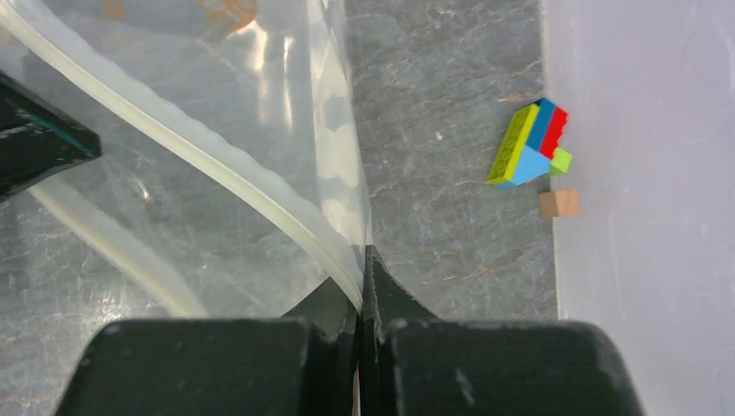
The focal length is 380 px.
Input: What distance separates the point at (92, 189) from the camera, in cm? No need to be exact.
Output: 32 cm or so.
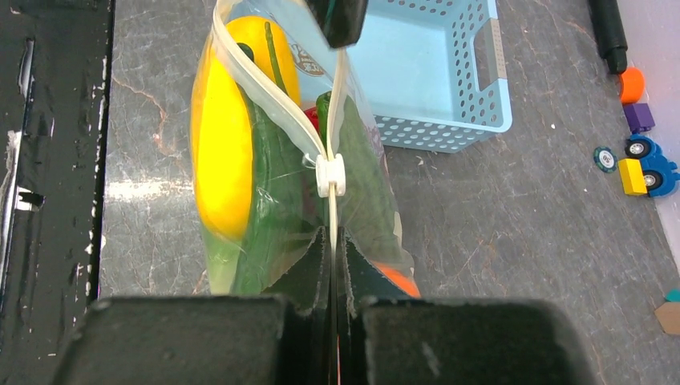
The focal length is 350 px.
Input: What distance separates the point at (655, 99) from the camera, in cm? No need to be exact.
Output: 53 cm or so.
